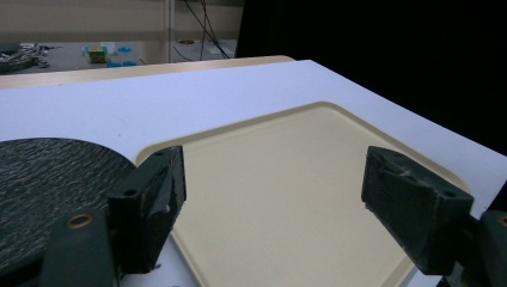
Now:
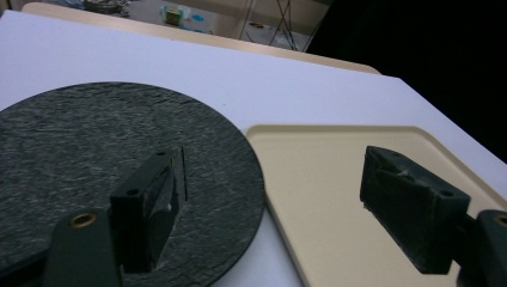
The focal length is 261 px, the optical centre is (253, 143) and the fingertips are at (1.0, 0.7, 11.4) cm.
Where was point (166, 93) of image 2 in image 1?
[42, 142]
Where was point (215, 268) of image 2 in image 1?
out of view
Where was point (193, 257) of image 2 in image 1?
out of view
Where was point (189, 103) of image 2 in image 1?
[70, 145]
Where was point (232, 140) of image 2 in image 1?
[118, 168]
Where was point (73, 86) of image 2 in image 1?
out of view
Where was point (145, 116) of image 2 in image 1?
[19, 172]
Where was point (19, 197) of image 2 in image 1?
out of view
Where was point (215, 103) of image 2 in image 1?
[109, 136]
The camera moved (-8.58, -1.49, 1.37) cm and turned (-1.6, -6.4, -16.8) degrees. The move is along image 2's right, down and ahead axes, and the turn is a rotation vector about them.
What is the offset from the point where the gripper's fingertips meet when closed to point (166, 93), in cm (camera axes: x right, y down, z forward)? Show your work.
Match in image 1: (42, 142)
Lens distortion: small
Corrected for the turn = (42, 142) rotated by (1.6, 6.4, 16.8) degrees = (95, 83)
Shift in x = 95 − 166 = -71 px
Pixels from centre = 95 − 253 = -158 px
Depth = (focal length × move right − pixels from centre × move ahead) ÷ shift = (261 × (-8.58) − (-158) × 1.37) ÷ (-71) = (-2239.38 − (-216.46)) ÷ (-71) = -2022.92 ÷ (-71) = 28.5 cm
Right of the camera = (x − centre x) × depth ÷ focal length = (166 − 253) × 28.5 ÷ 261 = -9.5 cm
Down from the camera = (y − centre y) × depth ÷ focal length = (93 − 143) × 28.5 ÷ 261 = -5.5 cm
Offset = (right, down, depth) − fingertips = (-9.5, -5.5, 28.5) − (1.0, 0.7, 11.4) = (-10.5, -6.2, 17.1) cm
Between the fingers? no
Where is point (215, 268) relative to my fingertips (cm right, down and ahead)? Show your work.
Match in image 1: out of view, so can't triangulate
Depth ≈ 17.2 cm
Right of the camera = (x − centre x) × depth ÷ focal length = (215 − 253) × 17.2 ÷ 261 = -2.5 cm
Down from the camera = (y − centre y) × depth ÷ focal length = (268 − 143) × 17.2 ÷ 261 = 8.2 cm
Offset = (right, down, depth) − fingertips = (-2.5, 8.2, 17.2) − (1.0, 0.7, 11.4) = (-3.5, 7.5, 5.8) cm
Between the fingers? no
